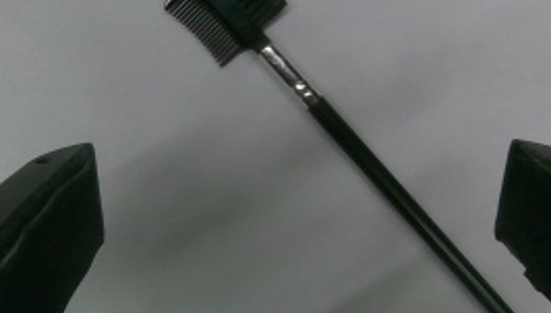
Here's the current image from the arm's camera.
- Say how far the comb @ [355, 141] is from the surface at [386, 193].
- I get 0.7 in.
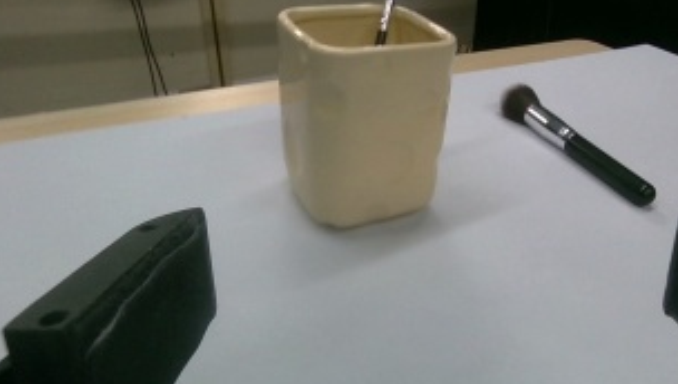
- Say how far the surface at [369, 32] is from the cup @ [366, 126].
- I get 3.4 in.
